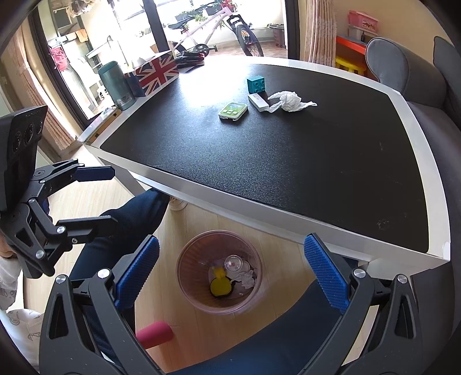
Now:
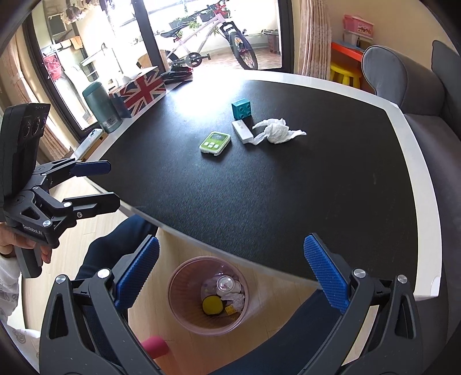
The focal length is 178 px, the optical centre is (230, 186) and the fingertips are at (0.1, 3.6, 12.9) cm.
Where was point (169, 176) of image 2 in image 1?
[189, 138]
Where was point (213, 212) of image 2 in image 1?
[234, 165]
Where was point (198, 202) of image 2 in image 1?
[219, 158]
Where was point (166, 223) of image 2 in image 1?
[187, 177]
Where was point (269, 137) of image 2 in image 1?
[283, 106]
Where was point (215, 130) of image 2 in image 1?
[232, 101]
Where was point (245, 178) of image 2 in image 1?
[264, 138]
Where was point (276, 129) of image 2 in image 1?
[290, 98]
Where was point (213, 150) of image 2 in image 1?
[232, 115]
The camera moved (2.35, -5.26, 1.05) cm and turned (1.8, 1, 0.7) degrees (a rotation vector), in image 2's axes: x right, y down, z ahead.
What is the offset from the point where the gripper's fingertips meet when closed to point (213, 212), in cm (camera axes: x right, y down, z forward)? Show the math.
Match in image 1: (234, 165)
Lens distortion: small
With the camera's turn undone = (234, 165) rotated by (-1.8, -1, -0.7) degrees = (231, 171)
Disparity in y = 171 - 212 = -41 px
Pixels from centre = 171 - 186 = -15 px
Depth = (focal length · move down - pixels from centre · move ahead) / disparity = (178 · (-5.26) - (-15) · 1.05) / (-41) = (-936.28 - (-15.75)) / (-41) = -920.53 / (-41) = 22.5 cm
Right of the camera = (x - centre x) · depth / focal length = (213 - 230) · 22.5 / 178 = -2.1 cm
Down from the camera = (y - centre y) · depth / focal length = (212 - 186) · 22.5 / 178 = 3.3 cm
From the fingertips = (right, down, depth) - fingertips = (-2.1, 3.3, 22.5) - (0.1, 3.6, 12.9) = (-2.2, -0.3, 9.6) cm
Between the fingers? no
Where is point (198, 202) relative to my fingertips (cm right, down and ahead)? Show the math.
Match in image 1: (219, 158)
Lens distortion: small
With the camera's turn undone = (219, 158) rotated by (-1.8, -1, -0.7) degrees = (216, 164)
Disparity in y = 164 - 202 = -38 px
Pixels from centre = 164 - 186 = -22 px
Depth = (focal length · move down - pixels from centre · move ahead) / disparity = (178 · (-5.26) - (-22) · 1.05) / (-38) = (-936.28 - (-23.1)) / (-38) = -913.18 / (-38) = 24.0 cm
Right of the camera = (x - centre x) · depth / focal length = (198 - 230) · 24.0 / 178 = -4.3 cm
Down from the camera = (y - centre y) · depth / focal length = (202 - 186) · 24.0 / 178 = 2.2 cm
From the fingertips = (right, down, depth) - fingertips = (-4.3, 2.2, 24.0) - (0.1, 3.6, 12.9) = (-4.4, -1.4, 11.1) cm
Between the fingers? no
